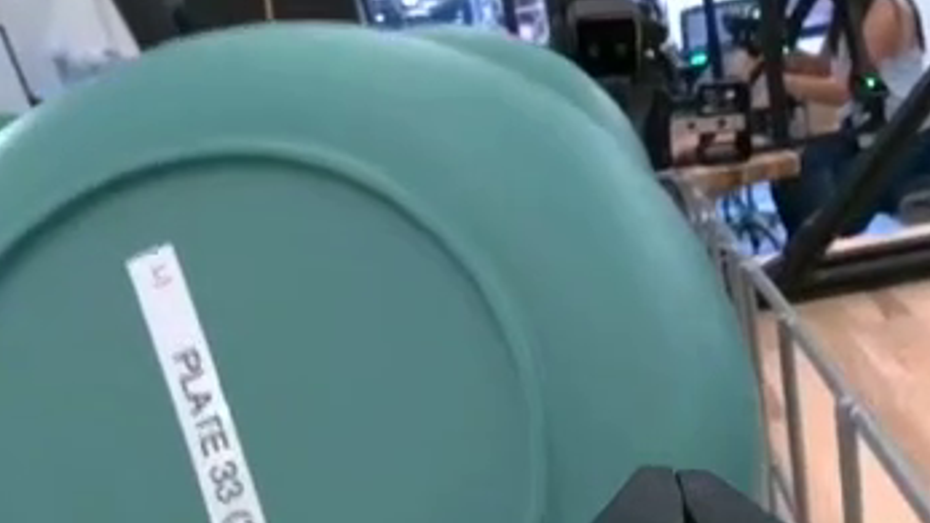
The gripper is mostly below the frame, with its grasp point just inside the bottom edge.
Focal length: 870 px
Estimate how far the teal plate at pixel x=266, y=379 sits to the left or right of the gripper tips. [m]

left: 0.084

Quick check: fingertips to the teal plate at pixel x=266, y=379, along the approach axis, how far (m)? Digits only.

0.085

